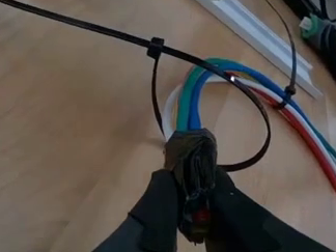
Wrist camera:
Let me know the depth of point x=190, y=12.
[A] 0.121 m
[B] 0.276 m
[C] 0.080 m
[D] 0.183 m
B
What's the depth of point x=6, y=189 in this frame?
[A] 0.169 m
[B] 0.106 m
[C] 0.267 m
B
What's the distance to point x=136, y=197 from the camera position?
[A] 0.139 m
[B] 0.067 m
A
